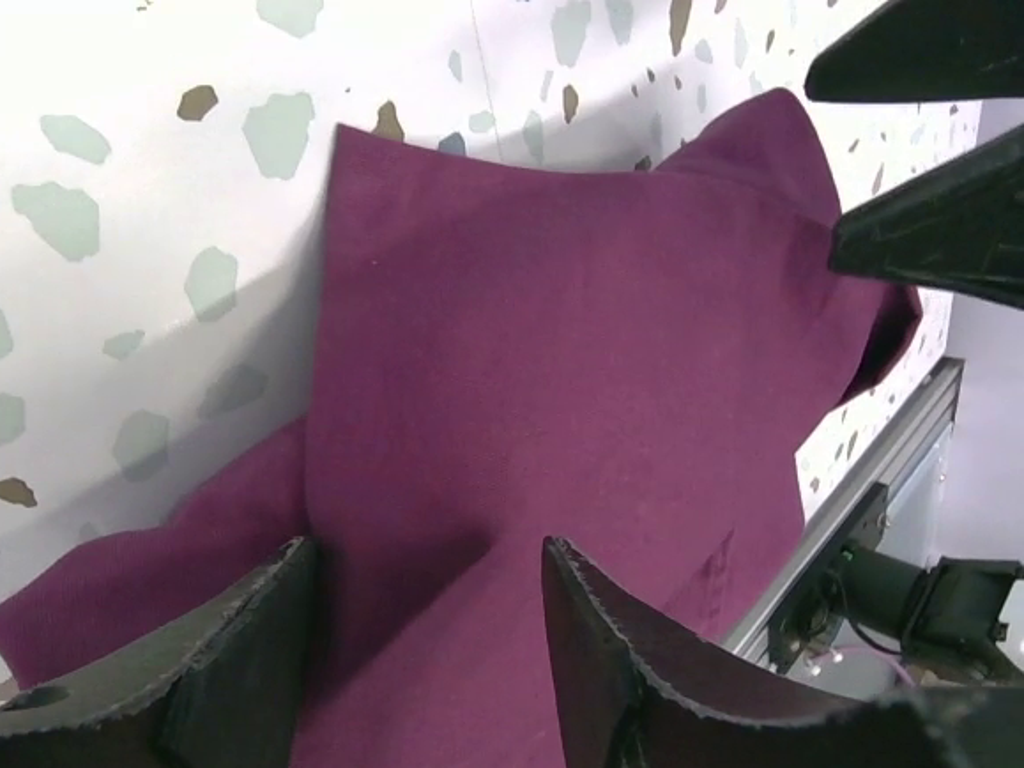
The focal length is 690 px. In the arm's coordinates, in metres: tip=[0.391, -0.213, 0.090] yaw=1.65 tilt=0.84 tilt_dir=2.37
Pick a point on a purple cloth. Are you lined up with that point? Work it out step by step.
Purple cloth: at (589, 358)
Where the gripper would land if lowered straight down: (414, 534)
Gap right in the picture ≈ 0.062 m
Gap up in the picture ≈ 0.030 m
Picture right, in the arm's axes = (cos(yaw), sin(yaw)) = (cos(1.65), sin(1.65)) = (-0.079, 0.997)
Picture up, in the arm's axes = (-sin(yaw), cos(yaw)) = (-0.997, -0.079)
Move = gap right × picture right + gap up × picture up = 0.062 × (-0.079, 0.997) + 0.030 × (-0.997, -0.079) = (-0.035, 0.059) m
Goal = tip + move = (0.391, -0.213) + (-0.035, 0.059) = (0.356, -0.154) m
Length of the move = √((-0.035)² + 0.059²) = 0.069 m
Lined up (within 0.02 m)? 0.069 ≥ 0.02, so no
